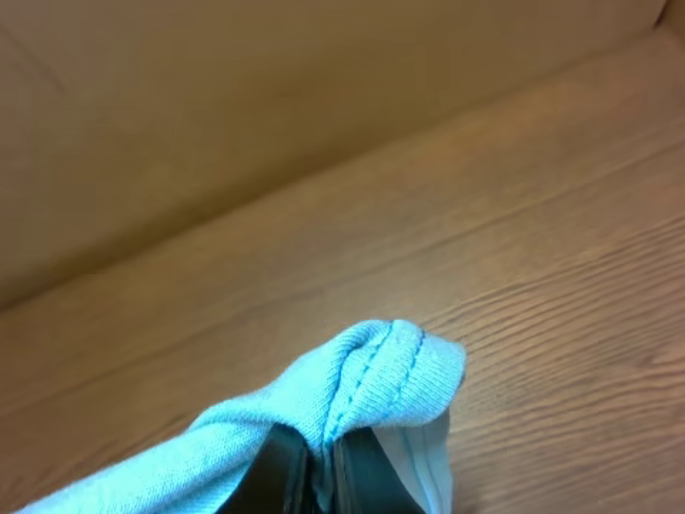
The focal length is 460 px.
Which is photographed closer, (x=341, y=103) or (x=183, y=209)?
(x=341, y=103)

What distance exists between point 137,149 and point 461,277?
399 mm

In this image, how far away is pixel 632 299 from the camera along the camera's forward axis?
50.2 cm

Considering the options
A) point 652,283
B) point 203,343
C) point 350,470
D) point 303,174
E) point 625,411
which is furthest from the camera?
point 303,174

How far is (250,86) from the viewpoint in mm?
487

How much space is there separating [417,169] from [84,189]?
41.5cm

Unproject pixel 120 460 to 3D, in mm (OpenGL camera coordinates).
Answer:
(-273, -250, -554)

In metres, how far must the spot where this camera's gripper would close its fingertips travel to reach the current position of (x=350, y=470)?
0.032

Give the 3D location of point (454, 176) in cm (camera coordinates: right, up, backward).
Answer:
(14.3, 10.4, -60.3)

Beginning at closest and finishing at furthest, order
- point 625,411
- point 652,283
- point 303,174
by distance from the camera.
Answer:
point 625,411, point 652,283, point 303,174

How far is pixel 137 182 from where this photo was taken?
55.1cm

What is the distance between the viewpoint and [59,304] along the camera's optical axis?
66.5cm

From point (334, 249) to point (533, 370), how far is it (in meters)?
0.269

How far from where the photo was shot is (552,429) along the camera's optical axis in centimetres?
47.2

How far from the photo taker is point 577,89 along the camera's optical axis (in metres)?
0.612

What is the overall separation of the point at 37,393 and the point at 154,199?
0.318 m

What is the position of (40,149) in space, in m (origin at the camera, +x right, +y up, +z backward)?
(-0.313, 0.112, -0.461)

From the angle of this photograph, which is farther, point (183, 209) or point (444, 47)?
point (183, 209)

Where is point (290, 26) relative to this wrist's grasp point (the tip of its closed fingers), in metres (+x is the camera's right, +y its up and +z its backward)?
(-0.046, 0.257, -0.348)

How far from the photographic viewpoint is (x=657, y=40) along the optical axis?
614 mm

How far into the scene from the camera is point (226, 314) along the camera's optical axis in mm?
599

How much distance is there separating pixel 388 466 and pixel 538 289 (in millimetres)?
507

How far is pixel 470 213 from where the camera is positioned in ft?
1.901

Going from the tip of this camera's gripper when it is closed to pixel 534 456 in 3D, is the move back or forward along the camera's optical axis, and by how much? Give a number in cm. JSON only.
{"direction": "forward", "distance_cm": 37.1}

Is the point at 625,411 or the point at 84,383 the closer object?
the point at 625,411

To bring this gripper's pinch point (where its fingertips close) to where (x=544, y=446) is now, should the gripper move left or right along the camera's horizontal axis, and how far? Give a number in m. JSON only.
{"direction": "right", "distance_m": 0.204}

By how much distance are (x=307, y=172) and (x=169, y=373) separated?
1.067 feet
